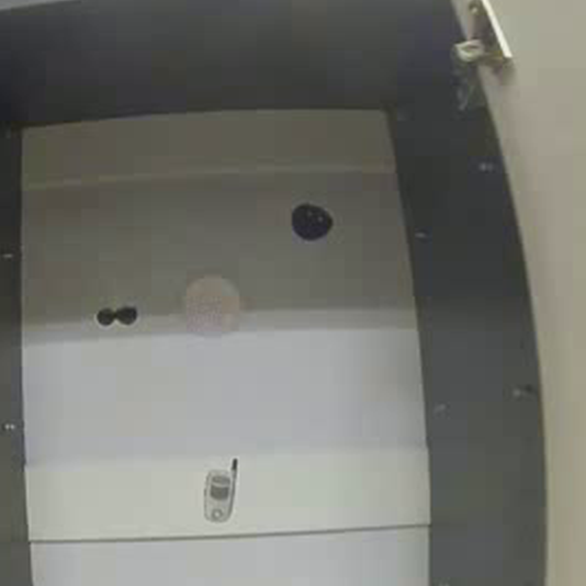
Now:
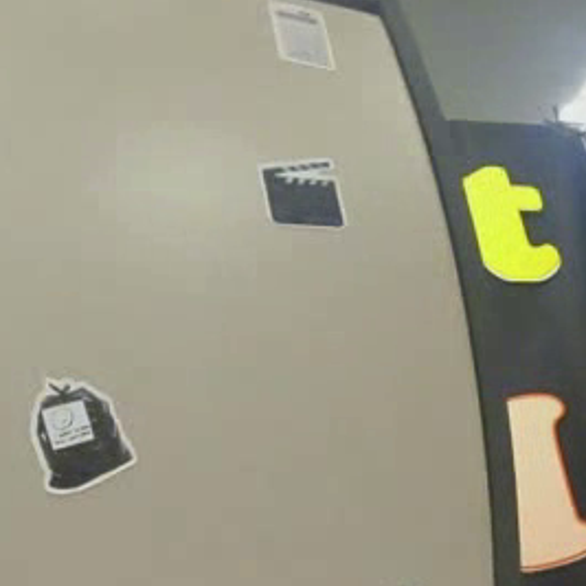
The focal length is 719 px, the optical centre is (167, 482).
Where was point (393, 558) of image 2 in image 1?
moved
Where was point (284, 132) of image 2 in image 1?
moved
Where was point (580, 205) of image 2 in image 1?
out of view
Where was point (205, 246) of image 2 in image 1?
moved
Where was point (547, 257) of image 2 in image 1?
out of view
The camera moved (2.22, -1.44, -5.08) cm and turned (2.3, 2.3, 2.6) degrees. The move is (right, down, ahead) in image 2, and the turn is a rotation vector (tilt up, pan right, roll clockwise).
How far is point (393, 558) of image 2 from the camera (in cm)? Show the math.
Match in image 1: it moved, so can't triangulate
Depth by eye ≈ 34.6 cm
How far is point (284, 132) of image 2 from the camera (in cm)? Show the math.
Match in image 1: it moved, so can't triangulate
Depth by eye ≈ 34.3 cm
